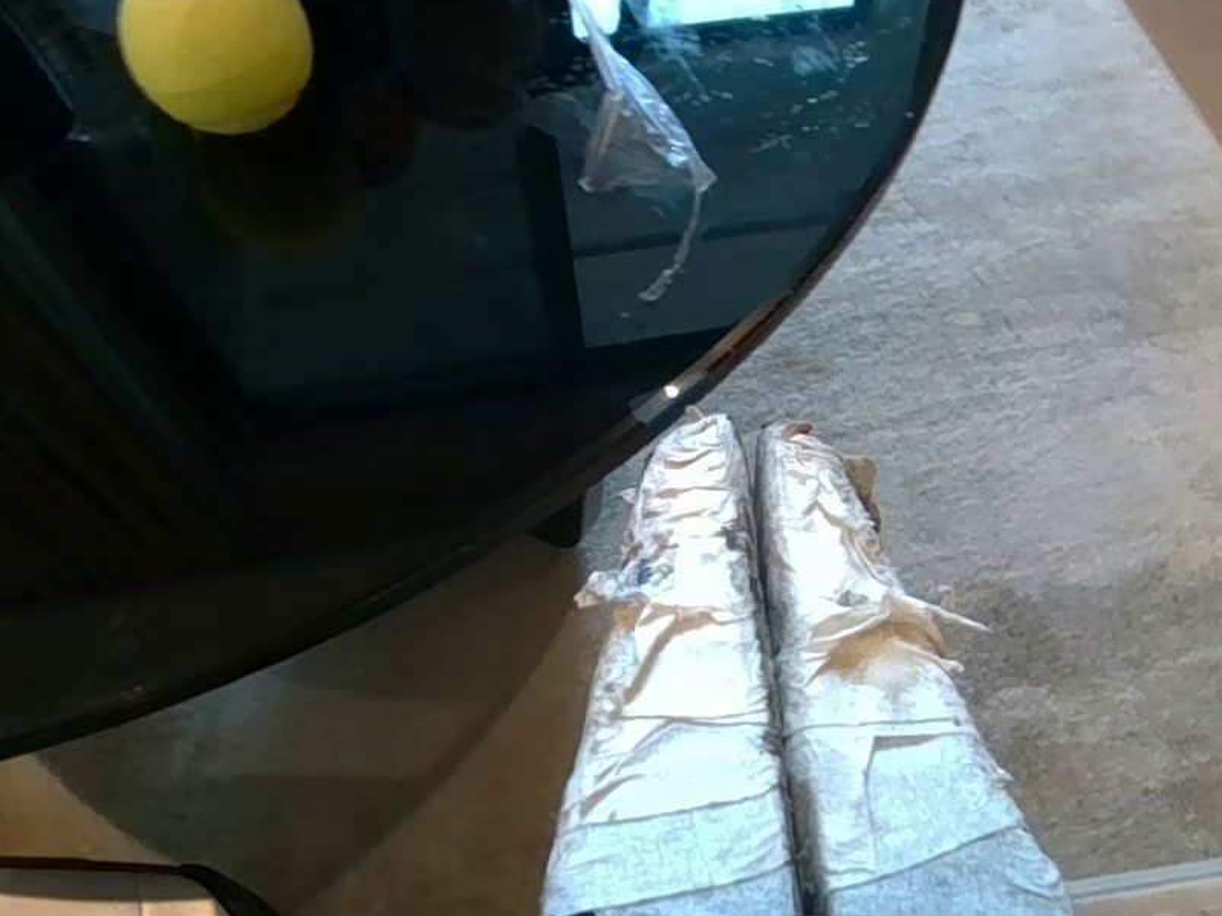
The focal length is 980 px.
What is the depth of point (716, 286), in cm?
34.3
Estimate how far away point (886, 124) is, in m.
0.378
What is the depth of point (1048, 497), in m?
0.794
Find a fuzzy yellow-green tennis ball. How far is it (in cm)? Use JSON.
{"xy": [213, 29], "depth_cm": 34.3}
